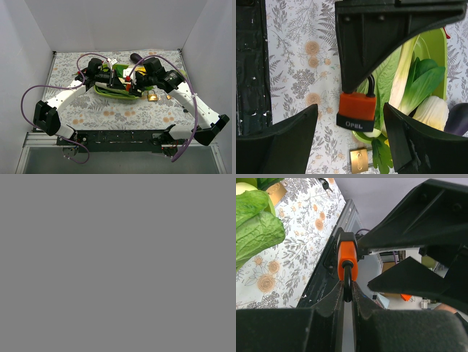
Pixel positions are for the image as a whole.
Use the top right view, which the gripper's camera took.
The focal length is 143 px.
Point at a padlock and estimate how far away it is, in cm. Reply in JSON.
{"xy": [356, 109], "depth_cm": 15.8}
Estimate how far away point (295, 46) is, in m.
0.389
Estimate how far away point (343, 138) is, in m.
0.416
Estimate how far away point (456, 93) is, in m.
0.512
